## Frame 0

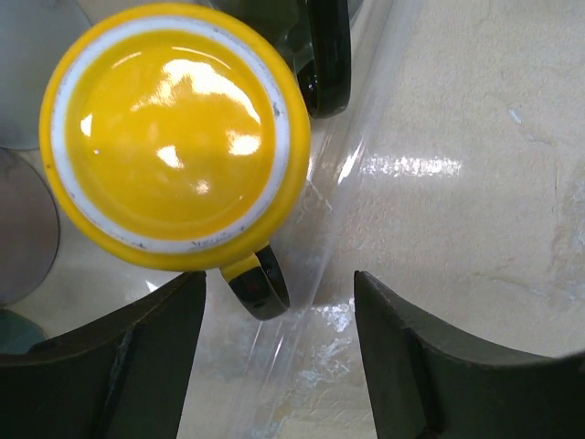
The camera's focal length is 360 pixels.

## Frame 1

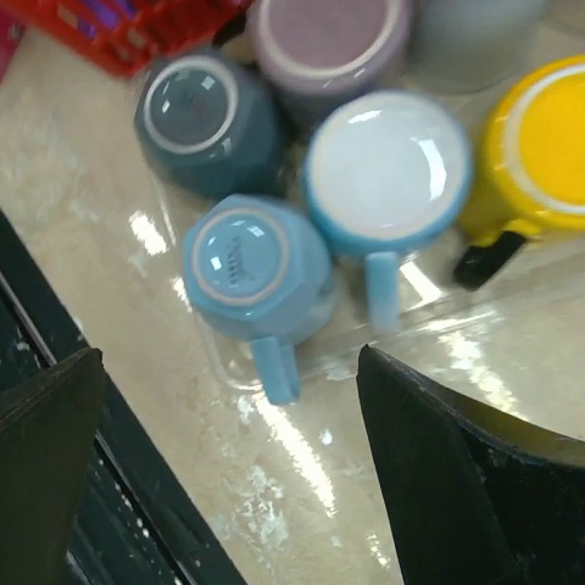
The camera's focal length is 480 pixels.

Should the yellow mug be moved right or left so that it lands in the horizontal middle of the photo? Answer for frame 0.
right
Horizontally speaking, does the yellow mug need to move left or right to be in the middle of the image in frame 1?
left
